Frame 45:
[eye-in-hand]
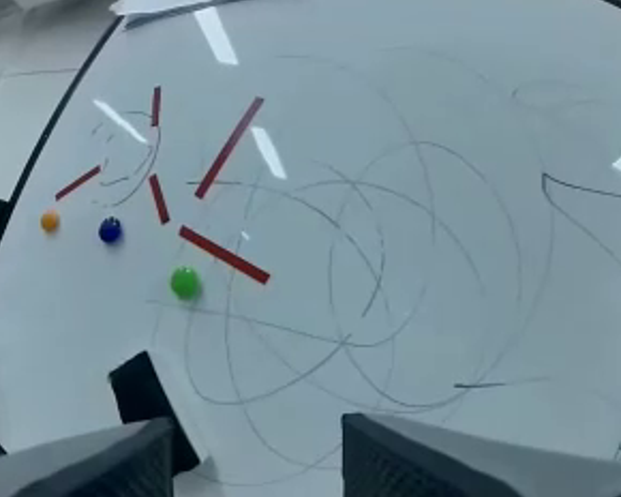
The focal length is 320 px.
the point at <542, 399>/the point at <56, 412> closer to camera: The point at <542, 399>
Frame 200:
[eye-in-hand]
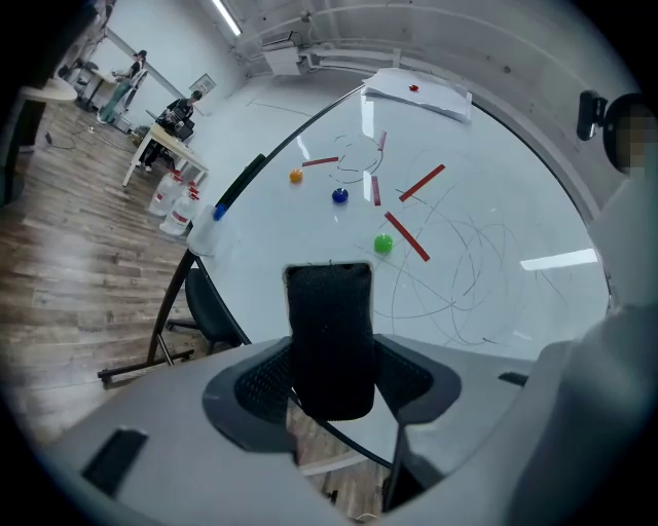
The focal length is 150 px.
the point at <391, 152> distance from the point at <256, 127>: 264 cm
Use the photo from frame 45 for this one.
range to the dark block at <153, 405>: 24 cm
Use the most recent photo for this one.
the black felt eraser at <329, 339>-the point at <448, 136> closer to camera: The black felt eraser at <329, 339>
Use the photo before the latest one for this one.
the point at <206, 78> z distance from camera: 36 cm
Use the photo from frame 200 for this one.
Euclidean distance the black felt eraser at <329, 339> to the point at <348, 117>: 46 cm
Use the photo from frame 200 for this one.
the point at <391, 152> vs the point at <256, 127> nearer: The point at <391, 152>
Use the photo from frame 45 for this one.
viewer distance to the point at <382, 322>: 26 cm
